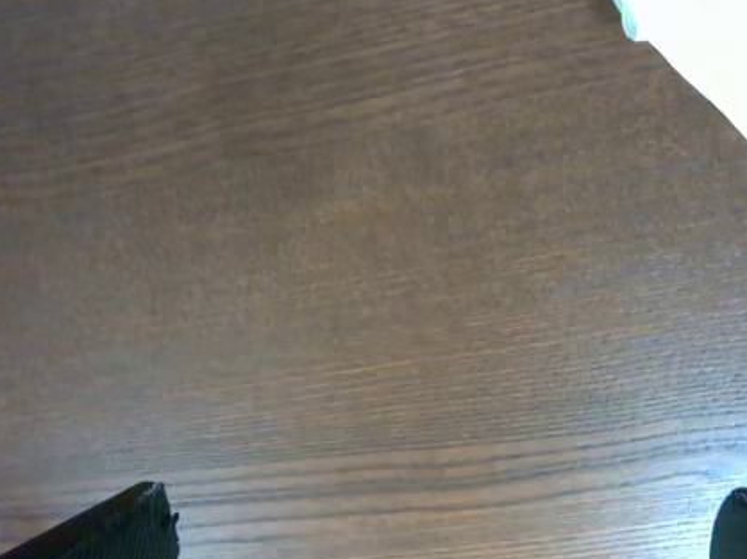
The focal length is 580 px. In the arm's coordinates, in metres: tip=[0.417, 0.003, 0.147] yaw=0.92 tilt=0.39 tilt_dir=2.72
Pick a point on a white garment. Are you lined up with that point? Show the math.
White garment: at (731, 31)
Going straight down, the gripper lands at: (478, 364)
Offset right in the picture ≈ 0.099 m
Offset up in the picture ≈ 0.136 m
Picture right, in the arm's axes = (cos(yaw), sin(yaw)) = (cos(0.92), sin(0.92)) = (0.606, 0.796)
Picture up, in the arm's axes = (-sin(yaw), cos(yaw)) = (-0.796, 0.606)
Move = offset right × picture right + offset up × picture up = 0.099 × (0.606, 0.796) + 0.136 × (-0.796, 0.606) = (-0.048, 0.161) m
Target = tip + move = (0.417, 0.003) + (-0.048, 0.161) = (0.369, 0.164) m
Distance to move = √((-0.048)² + 0.161²) = 0.168 m
Lined up (within 0.02 m)? 0.168 ≥ 0.02, so no
